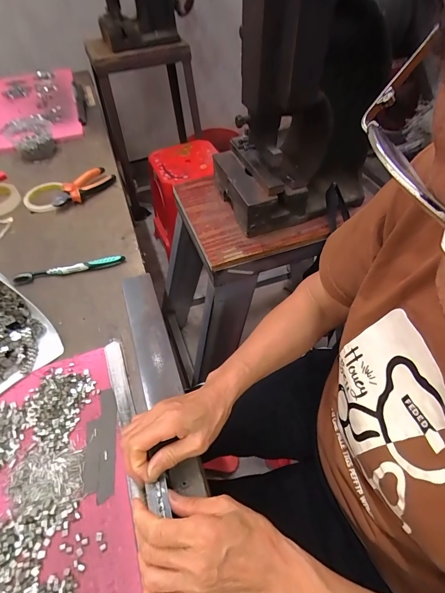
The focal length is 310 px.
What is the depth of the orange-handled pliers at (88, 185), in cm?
69.1
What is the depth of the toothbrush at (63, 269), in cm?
54.3
